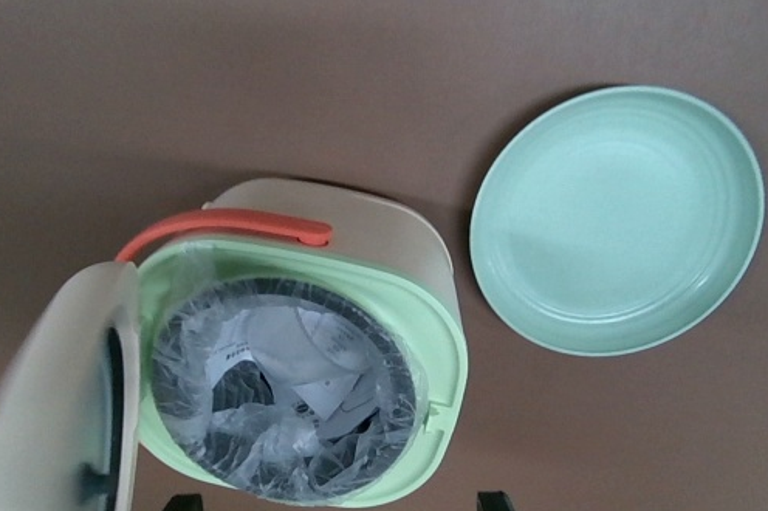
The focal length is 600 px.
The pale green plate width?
Close to 19.9 cm.
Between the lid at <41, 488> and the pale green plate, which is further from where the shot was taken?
The pale green plate is the farther one.
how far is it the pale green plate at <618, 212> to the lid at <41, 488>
Around 38.5 cm.
